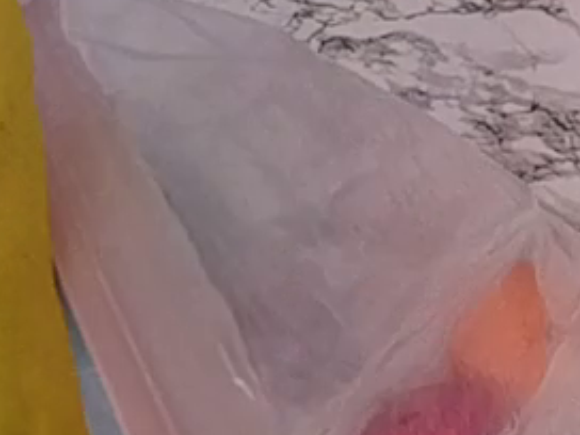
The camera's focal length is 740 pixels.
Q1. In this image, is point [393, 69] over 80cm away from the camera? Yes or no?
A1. No

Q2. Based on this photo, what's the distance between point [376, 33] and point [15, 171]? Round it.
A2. Approx. 41cm

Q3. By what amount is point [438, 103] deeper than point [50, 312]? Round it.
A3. Approx. 35cm

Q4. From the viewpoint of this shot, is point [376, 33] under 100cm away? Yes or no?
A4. Yes

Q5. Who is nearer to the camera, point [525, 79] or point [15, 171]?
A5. Point [15, 171]

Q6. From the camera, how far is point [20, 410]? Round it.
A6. Approx. 8cm

